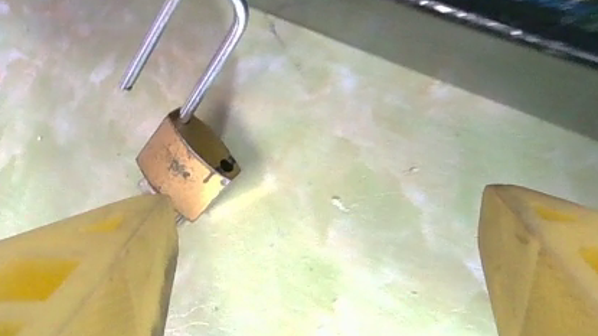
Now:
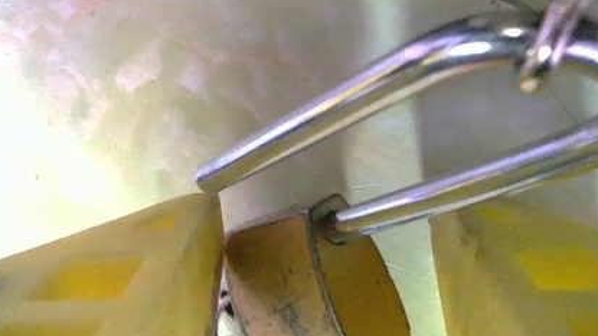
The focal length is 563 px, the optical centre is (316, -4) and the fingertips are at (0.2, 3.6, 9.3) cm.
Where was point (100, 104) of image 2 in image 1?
[80, 92]
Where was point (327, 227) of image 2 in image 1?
[177, 118]
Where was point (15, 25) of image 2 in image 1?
[35, 58]
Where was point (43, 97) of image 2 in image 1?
[50, 95]
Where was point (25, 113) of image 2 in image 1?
[37, 104]
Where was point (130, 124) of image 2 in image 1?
[96, 99]
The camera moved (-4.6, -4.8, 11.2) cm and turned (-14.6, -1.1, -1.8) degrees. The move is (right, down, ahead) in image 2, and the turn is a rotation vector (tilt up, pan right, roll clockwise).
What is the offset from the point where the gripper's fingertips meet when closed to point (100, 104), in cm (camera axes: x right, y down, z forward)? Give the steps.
Match in image 1: (80, 92)
Lens distortion: small
Without the rotation = (80, 92) rotated by (14.6, 1.1, 1.8) degrees = (94, -60)
Parallax in y = -60 - 104 = -164 px
Pixels from centre = -60 - (-4) = -56 px
Depth = (focal length * move down - pixels from centre * move ahead) / parallax = (563 * (-4.8) - (-56) * 11.2) / (-164) = (-2702.4 - (-627.2)) / (-164) = -2075.2 / (-164) = 12.7 cm
Right of the camera = (x - centre x) * depth / focal length = (100 - 316) * 12.7 / 563 = -4.9 cm
Down from the camera = (y - centre y) * depth / focal length = (104 - (-4)) * 12.7 / 563 = 2.4 cm
From the fingertips = (right, down, depth) - fingertips = (-4.9, 2.4, 12.7) - (0.2, 3.6, 9.3) = (-5.1, -1.2, 3.4) cm
Between the fingers? no
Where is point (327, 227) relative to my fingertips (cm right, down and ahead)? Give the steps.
Match in image 1: (177, 118)
Lens distortion: small
Without the rotation = (177, 118) rotated by (14.6, 1.1, 1.8) degrees = (190, -32)
Parallax in y = -32 - 227 = -259 px
Pixels from centre = -32 - (-4) = -28 px
Depth = (focal length * move down - pixels from centre * move ahead) / parallax = (563 * (-4.8) - (-28) * 11.2) / (-259) = (-2702.4 - (-313.6)) / (-259) = -2388.8 / (-259) = 9.2 cm
Right of the camera = (x - centre x) * depth / focal length = (327 - 316) * 9.2 / 563 = 0.2 cm
Down from the camera = (y - centre y) * depth / focal length = (227 - (-4)) * 9.2 / 563 = 3.8 cm
From the fingertips = (right, down, depth) - fingertips = (0.2, 3.8, 9.2) - (0.2, 3.6, 9.3) = (0.0, 0.2, -0.1) cm
Between the fingers? yes
